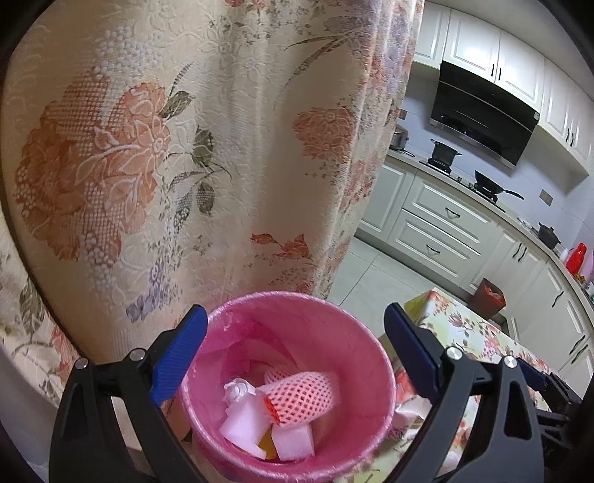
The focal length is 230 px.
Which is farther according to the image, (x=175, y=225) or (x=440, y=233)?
(x=440, y=233)

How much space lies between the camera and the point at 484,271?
129.4cm

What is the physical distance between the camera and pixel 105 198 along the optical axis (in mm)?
76

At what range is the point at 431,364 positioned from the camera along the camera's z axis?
0.211 feet

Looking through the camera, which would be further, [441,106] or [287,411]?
[441,106]

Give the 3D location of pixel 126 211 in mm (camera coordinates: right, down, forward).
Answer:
(-85, -16, 91)

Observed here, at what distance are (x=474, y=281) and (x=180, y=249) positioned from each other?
1.93m

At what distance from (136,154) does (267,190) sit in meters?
0.17

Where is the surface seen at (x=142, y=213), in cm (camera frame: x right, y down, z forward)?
(-8.4, -1.7, 10.4)

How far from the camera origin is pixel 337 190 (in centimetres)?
27.7

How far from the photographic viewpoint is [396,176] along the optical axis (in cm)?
151.4

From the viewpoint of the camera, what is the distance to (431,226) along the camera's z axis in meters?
1.47

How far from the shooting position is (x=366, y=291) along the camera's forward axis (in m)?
1.38

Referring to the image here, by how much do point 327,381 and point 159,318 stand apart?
0.26 m

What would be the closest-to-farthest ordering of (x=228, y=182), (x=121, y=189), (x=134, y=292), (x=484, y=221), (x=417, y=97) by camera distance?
(x=121, y=189) < (x=134, y=292) < (x=228, y=182) < (x=484, y=221) < (x=417, y=97)

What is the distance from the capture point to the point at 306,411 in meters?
0.24

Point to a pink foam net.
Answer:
(301, 394)

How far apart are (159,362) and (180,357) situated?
1.4 centimetres
